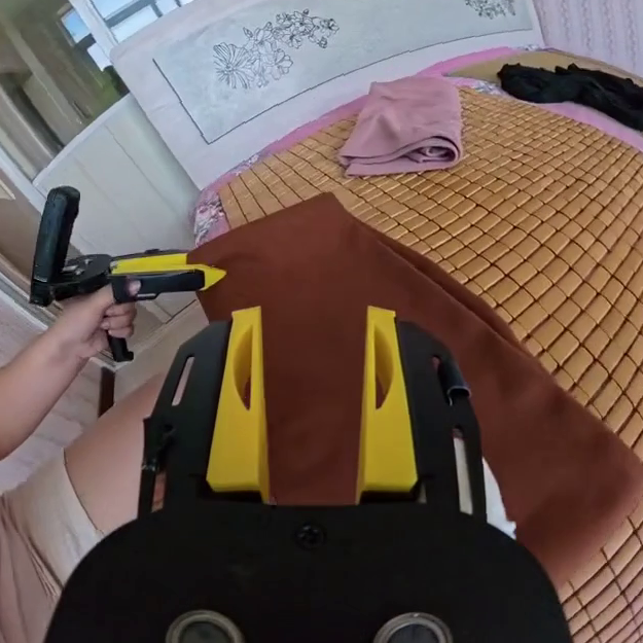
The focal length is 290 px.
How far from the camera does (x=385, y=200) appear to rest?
1.573 feet

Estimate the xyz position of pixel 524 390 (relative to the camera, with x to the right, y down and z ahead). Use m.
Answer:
(0.181, 0.063, 0.216)

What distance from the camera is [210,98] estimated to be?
68.3 cm

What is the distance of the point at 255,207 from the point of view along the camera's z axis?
0.633 meters

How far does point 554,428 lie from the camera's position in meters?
0.193

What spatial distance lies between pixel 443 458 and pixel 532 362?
0.746 ft

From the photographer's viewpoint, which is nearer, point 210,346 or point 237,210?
point 210,346

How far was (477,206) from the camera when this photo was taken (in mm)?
399

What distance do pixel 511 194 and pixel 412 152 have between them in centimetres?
21.6

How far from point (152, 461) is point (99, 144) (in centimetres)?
120.8

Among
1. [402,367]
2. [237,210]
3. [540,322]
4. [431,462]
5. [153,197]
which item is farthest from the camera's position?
[153,197]

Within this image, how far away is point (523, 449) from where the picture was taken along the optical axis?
0.647ft

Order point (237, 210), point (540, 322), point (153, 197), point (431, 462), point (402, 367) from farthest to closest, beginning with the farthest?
1. point (153, 197)
2. point (237, 210)
3. point (540, 322)
4. point (402, 367)
5. point (431, 462)

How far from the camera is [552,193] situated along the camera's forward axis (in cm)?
35.3

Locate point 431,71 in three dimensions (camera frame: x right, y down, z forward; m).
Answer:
(0.429, -0.937, 0.790)

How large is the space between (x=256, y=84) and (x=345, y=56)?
12.60 inches

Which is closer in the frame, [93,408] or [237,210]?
[237,210]

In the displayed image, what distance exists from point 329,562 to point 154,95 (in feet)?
3.428

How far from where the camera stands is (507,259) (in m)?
0.328

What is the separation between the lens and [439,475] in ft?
0.197

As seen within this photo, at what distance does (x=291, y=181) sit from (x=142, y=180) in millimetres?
678

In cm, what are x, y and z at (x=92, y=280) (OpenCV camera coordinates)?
(-22.1, -3.8, 22.2)

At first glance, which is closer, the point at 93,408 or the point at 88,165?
the point at 88,165
